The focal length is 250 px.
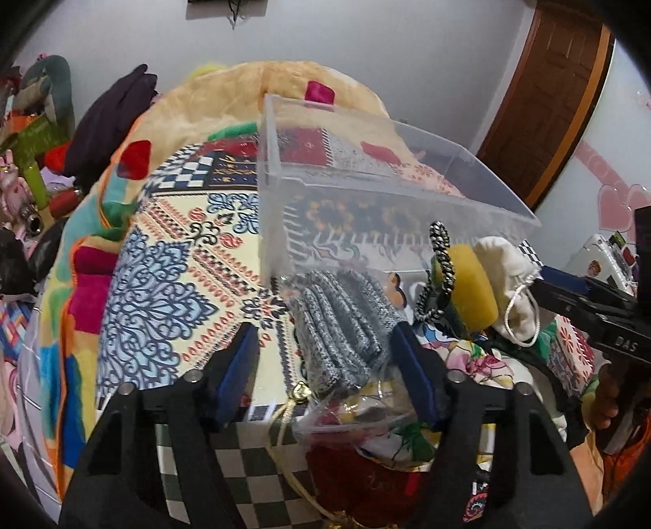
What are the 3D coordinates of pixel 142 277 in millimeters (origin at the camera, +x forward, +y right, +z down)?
(129, -118, 9)

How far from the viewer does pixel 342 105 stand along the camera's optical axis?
57.6cm

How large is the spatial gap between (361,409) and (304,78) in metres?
0.687

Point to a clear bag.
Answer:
(346, 322)

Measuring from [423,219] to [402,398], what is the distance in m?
0.100

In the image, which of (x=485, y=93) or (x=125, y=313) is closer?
(x=125, y=313)

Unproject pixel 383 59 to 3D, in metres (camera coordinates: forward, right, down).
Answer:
(1.122, 0.351, -1.248)

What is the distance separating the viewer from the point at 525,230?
18.1 cm

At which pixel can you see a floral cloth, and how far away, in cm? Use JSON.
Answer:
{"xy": [476, 366], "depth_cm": 10.2}

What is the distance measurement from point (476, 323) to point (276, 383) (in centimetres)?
13.0

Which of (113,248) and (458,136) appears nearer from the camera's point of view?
(113,248)

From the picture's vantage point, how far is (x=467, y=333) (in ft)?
0.495

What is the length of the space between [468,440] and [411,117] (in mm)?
1943

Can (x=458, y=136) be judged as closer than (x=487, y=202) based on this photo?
No

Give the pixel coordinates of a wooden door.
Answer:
[549,94]

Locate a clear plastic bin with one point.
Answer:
[366, 191]

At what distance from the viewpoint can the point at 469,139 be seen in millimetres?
1796

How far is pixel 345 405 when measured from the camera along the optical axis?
0.090 meters

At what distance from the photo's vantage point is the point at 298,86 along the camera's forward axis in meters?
0.508

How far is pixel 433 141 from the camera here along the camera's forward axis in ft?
0.866

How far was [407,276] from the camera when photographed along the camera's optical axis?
18.6 cm
